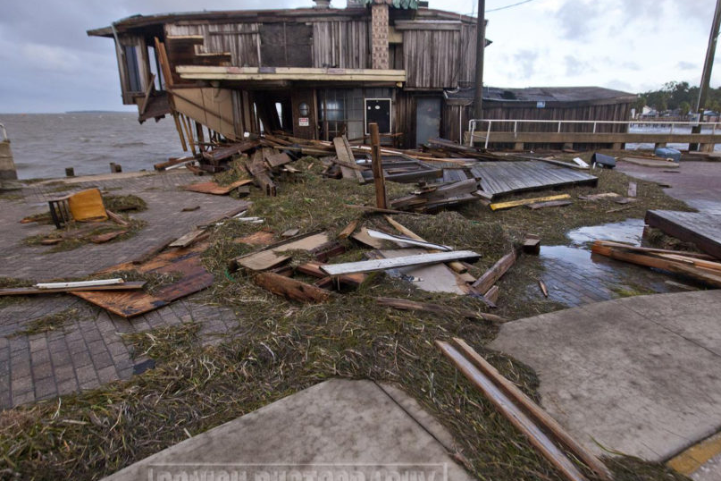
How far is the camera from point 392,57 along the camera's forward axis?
19506 millimetres

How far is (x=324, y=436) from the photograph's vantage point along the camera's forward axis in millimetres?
2313

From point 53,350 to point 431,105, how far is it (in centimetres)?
1942

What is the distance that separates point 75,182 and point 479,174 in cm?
1241

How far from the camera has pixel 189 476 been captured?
6.97 ft

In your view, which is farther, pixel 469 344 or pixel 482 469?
pixel 469 344

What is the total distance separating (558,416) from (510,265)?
2867mm

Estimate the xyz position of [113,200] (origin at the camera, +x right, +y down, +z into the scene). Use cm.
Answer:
(-553, -91, 914)

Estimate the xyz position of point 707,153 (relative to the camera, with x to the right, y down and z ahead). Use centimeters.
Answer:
(1608, -405, 1683)

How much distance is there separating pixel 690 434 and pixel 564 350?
0.95 m

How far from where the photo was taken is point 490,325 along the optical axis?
349 cm

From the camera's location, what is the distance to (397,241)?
4.99 metres

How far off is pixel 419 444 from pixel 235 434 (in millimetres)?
1078

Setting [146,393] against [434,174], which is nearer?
[146,393]

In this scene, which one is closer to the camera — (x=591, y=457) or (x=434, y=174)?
(x=591, y=457)

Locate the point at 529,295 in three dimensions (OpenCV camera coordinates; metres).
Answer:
(1.96, 0.63, 4.38)

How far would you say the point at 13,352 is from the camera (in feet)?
11.4

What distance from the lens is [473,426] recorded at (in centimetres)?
229

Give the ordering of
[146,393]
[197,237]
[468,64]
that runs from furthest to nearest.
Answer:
1. [468,64]
2. [197,237]
3. [146,393]

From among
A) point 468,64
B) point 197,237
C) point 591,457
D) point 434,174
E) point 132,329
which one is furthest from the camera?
point 468,64

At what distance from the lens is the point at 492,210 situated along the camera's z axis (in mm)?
8137

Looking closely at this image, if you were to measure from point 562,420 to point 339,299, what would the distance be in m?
2.18

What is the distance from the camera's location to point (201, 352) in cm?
324
